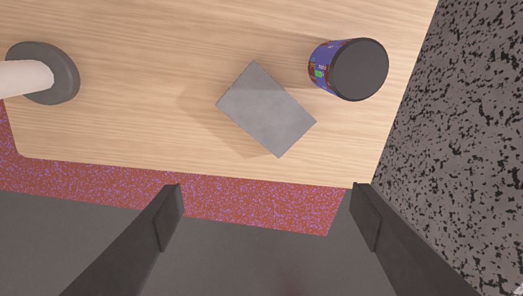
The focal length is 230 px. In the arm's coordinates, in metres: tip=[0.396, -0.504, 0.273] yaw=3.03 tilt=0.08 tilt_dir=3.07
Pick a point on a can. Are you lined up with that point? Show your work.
Can: at (350, 68)
Where the gripper would land: (252, 99)
Error right in the picture ≈ 0.114 m
Error up in the picture ≈ 0.049 m
Picture right, in the arm's axes = (cos(yaw), sin(yaw)) = (cos(3.03), sin(3.03)) = (-0.994, 0.111)
Picture up, in the arm's axes = (-sin(yaw), cos(yaw)) = (-0.111, -0.994)
Move = error right × picture right + error up × picture up = 0.114 × (-0.994, 0.111) + 0.049 × (-0.111, -0.994) = (-0.119, -0.036) m
New position = tip + move = (0.396, -0.504) + (-0.119, -0.036) = (0.277, -0.540) m
Length of the move = √((-0.119)² + (-0.036)²) = 0.124 m
Lined up (within 0.02 m)? 0.124 ≥ 0.02, so no
